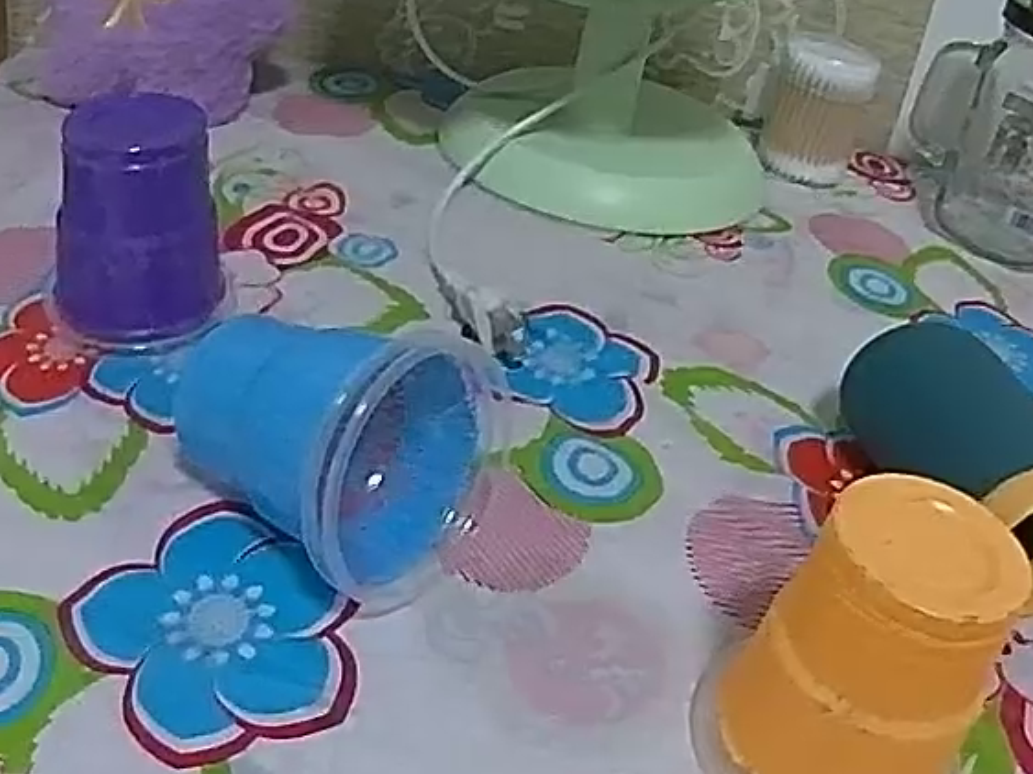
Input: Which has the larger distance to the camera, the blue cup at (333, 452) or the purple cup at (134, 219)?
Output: The purple cup
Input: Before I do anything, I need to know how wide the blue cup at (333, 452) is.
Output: ~0.063 metres
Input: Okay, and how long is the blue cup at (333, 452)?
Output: ~0.092 metres
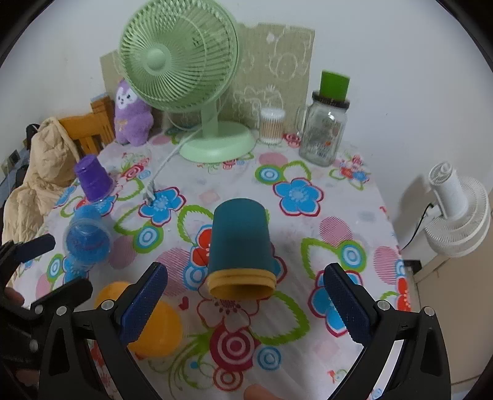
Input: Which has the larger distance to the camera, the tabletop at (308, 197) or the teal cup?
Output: The tabletop
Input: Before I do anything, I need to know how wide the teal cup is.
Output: ~0.064 metres
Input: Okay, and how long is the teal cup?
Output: ~0.115 metres
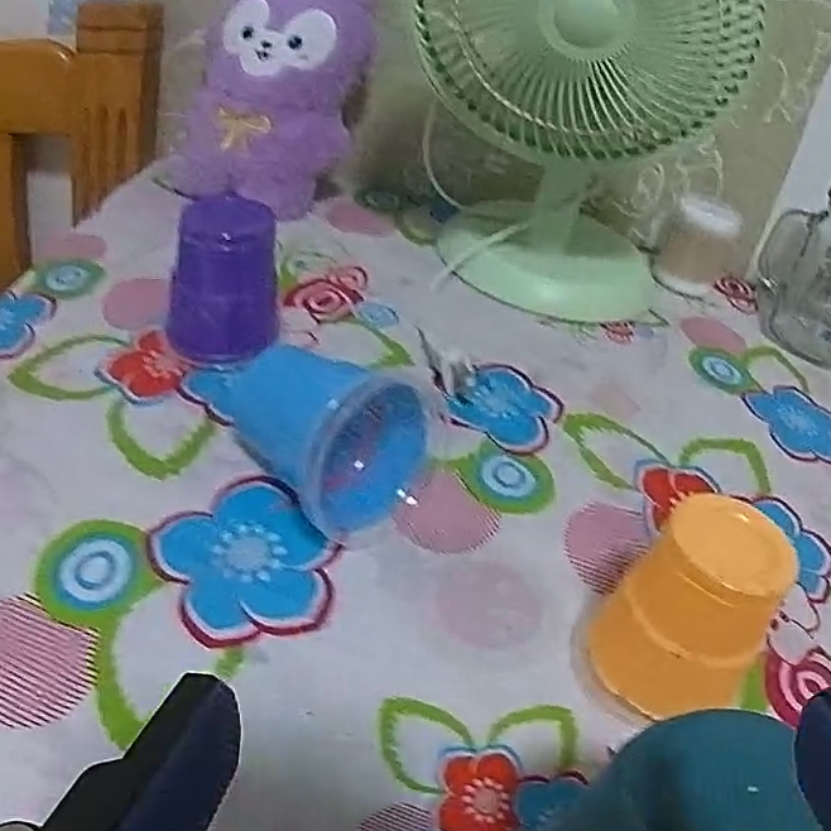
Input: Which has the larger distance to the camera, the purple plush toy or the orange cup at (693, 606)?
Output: The purple plush toy
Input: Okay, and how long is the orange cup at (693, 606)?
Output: ~0.091 metres
